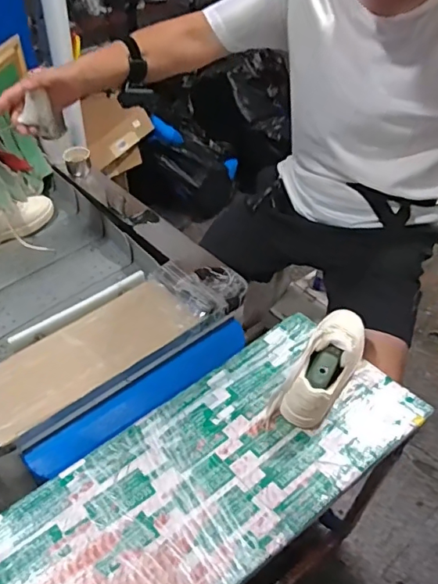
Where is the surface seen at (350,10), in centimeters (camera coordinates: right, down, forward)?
(22.7, -50.0, 99.5)

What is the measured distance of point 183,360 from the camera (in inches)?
38.41

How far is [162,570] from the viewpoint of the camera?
2.245 feet

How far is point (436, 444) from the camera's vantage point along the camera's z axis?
1678 millimetres

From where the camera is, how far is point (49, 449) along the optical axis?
2.672 feet

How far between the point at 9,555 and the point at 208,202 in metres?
1.918

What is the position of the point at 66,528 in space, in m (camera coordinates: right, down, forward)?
(-0.241, 0.374, 0.722)

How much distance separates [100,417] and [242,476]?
0.908 ft

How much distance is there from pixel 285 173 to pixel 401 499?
103.8 centimetres

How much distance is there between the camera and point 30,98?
2.783ft

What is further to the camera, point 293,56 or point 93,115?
point 93,115

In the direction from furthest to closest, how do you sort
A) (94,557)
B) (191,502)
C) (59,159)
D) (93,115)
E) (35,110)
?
(93,115) > (59,159) > (35,110) > (191,502) > (94,557)

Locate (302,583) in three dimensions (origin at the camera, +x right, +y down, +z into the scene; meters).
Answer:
(0.222, 0.783, 1.277)

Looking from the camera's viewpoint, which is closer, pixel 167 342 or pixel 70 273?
pixel 167 342

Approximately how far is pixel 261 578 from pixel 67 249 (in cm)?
98.0

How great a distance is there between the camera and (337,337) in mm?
851

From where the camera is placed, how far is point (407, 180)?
1.097 meters

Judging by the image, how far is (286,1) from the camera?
1017 millimetres

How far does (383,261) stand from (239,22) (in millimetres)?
580

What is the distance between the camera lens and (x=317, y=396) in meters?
0.816

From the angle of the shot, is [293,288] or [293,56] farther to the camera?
[293,288]

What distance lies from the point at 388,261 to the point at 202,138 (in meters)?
1.611

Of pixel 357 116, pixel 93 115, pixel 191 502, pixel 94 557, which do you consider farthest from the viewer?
pixel 93 115
